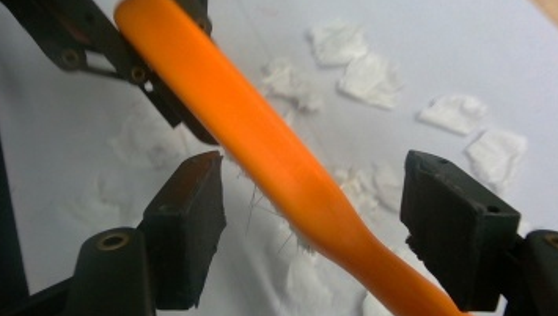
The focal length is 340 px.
Now determine: the handle at x=264, y=150 or pixel x=382, y=312, which is farther from the camera?
Pixel x=382, y=312
Please identify which of pixel x=38, y=95 and pixel x=505, y=58 is nearest the camera.
Pixel x=38, y=95
Depth of pixel x=536, y=191 from the viewer? Report lengths in meters.
0.258m
What's the depth to pixel x=205, y=169? Report lengths in meters.
0.086m
Let me check the distance from the handle at x=264, y=150 to pixel x=536, y=191. Report lengths in meters.
0.263m
Determine whether pixel x=340, y=236 or pixel x=194, y=140 is closer to the camera.
Pixel x=340, y=236
How far apart, point to point, are pixel x=505, y=58 and pixel x=340, y=236? Report lengths in meters.
0.319m
